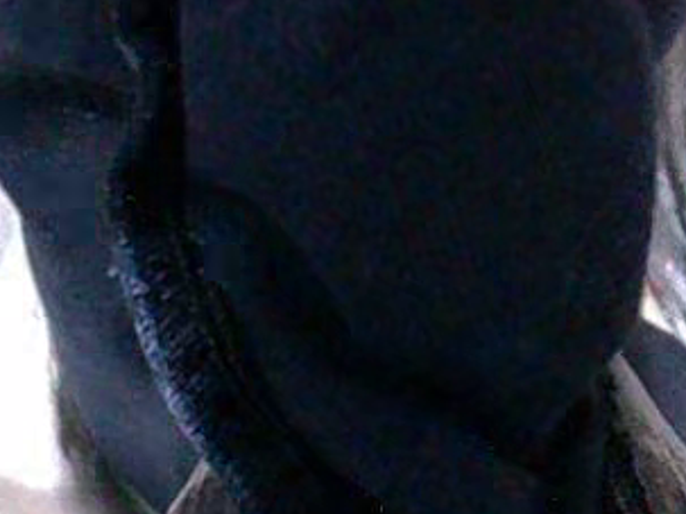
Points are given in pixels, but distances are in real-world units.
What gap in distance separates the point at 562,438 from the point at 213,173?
0.031 meters

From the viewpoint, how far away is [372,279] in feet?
0.201

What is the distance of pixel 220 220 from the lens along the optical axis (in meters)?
0.064

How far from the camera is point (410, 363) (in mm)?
61

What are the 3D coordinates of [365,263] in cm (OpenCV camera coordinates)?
(0.1, 0.0, 6.1)

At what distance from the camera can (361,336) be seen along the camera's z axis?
2.42 inches

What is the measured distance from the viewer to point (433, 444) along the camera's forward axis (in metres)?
0.060

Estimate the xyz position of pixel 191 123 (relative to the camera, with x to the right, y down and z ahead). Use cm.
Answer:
(-1.1, -1.0, 6.6)

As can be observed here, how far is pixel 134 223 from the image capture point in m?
0.065

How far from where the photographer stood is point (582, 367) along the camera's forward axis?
0.206 ft

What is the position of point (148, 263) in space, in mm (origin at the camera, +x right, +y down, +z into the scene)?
(-14, 0, 64)

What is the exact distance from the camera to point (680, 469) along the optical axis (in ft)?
0.215

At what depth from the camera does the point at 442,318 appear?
61 millimetres

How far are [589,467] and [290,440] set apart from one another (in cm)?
2.1

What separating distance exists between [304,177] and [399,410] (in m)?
0.017

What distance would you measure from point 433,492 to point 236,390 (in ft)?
0.048
